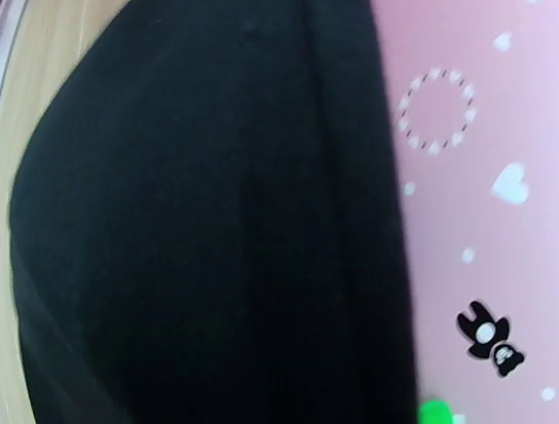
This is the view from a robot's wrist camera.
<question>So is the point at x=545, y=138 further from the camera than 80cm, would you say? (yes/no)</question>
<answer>no</answer>
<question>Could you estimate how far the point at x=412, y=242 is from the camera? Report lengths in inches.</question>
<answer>roughly 30.9in</answer>
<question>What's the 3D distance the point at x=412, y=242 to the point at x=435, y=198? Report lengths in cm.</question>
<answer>roughly 9.4cm</answer>
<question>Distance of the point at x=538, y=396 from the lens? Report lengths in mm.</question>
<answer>roughly 565mm</answer>
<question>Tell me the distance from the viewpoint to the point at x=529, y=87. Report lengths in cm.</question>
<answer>roughly 62.5cm</answer>
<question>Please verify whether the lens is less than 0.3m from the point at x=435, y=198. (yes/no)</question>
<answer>no</answer>
